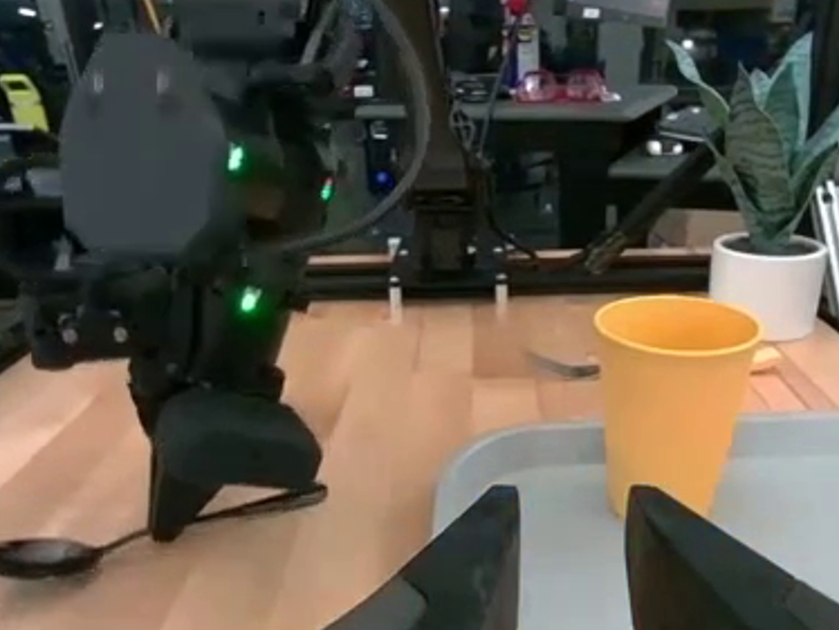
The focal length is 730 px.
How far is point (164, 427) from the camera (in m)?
0.310
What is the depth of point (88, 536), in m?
0.398
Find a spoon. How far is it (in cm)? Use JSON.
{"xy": [41, 559], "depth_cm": 36.0}
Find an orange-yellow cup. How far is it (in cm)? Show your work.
Position in the image: (680, 326)
Opposite edges: (604, 405), (741, 405)
Span in pixels = 741 - 604 = 137 px
Actual span ~ 6.7 cm
Depth = focal length * actual span / span in pixels = 730 * 6.7 / 137 = 35.7 cm
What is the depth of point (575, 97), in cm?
125.3
